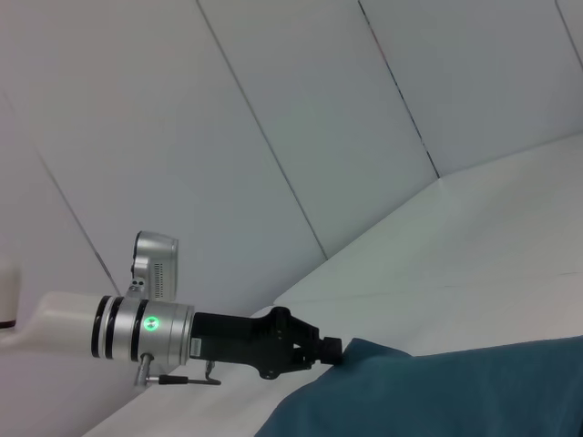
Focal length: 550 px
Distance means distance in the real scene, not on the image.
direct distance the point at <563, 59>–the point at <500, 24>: 14.1 centimetres
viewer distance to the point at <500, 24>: 110.1 centimetres
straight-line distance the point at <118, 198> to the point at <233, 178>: 22.4 centimetres
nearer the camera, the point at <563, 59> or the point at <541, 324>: The point at <541, 324>
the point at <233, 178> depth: 107.7 centimetres
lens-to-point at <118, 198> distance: 95.6 centimetres
